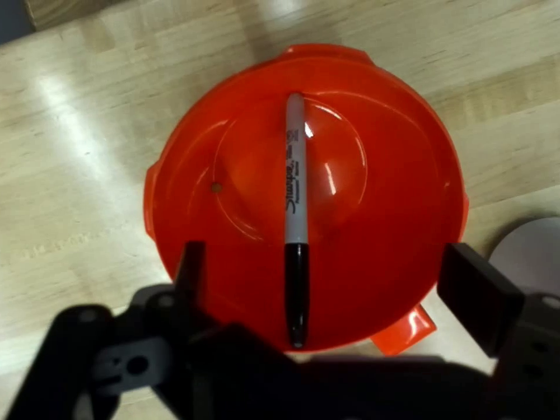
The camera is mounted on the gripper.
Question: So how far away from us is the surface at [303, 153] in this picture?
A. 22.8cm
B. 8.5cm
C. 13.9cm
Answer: A

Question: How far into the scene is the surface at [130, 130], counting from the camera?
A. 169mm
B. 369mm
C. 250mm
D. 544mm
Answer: C

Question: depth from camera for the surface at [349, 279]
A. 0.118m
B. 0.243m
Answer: B

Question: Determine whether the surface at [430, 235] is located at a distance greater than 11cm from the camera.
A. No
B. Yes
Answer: B

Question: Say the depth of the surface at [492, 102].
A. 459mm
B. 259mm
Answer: B

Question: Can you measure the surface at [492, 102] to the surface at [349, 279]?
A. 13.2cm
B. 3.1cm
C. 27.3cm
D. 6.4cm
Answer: A

